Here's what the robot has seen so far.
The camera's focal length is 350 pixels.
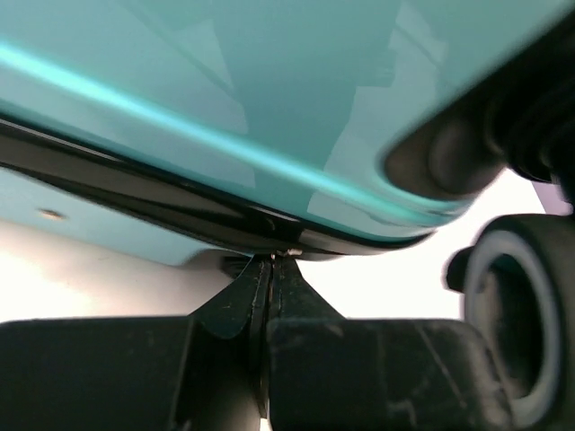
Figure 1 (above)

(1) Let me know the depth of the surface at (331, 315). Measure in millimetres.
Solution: In camera coordinates, the surface at (331, 315) has a depth of 83 mm.
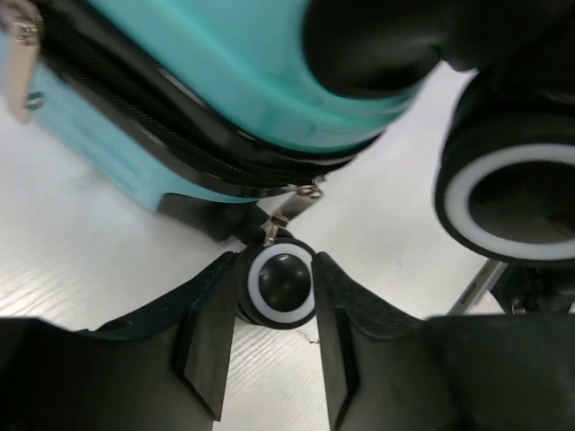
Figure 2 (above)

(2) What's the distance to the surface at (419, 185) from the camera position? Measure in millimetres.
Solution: Measured from the camera, the surface at (419, 185) is 366 mm away.
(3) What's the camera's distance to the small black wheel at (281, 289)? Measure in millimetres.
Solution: In this image, the depth of the small black wheel at (281, 289) is roughly 191 mm.
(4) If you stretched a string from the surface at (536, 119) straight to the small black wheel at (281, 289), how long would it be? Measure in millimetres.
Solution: The distance from the surface at (536, 119) to the small black wheel at (281, 289) is 140 mm.
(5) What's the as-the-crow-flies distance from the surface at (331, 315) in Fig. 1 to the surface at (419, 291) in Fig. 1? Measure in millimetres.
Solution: As the crow flies, the surface at (331, 315) in Fig. 1 to the surface at (419, 291) in Fig. 1 is 288 mm.
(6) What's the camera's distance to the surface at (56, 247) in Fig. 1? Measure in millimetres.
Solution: The range from the camera to the surface at (56, 247) in Fig. 1 is 198 mm.
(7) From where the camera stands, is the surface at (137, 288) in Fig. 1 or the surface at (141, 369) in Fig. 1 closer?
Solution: Out of the surface at (137, 288) in Fig. 1 and the surface at (141, 369) in Fig. 1, closest to the camera is the surface at (141, 369) in Fig. 1.
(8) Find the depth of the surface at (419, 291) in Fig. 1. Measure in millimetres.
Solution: The camera sees the surface at (419, 291) in Fig. 1 at a depth of 342 mm.
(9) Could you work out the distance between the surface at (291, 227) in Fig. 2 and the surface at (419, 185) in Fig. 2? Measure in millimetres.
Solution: The straight-line distance between the surface at (291, 227) in Fig. 2 and the surface at (419, 185) in Fig. 2 is 166 mm.
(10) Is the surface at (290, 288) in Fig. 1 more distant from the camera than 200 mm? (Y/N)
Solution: N
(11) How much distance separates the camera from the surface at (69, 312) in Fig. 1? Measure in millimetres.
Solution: From the look of it, the surface at (69, 312) in Fig. 1 is 192 mm from the camera.
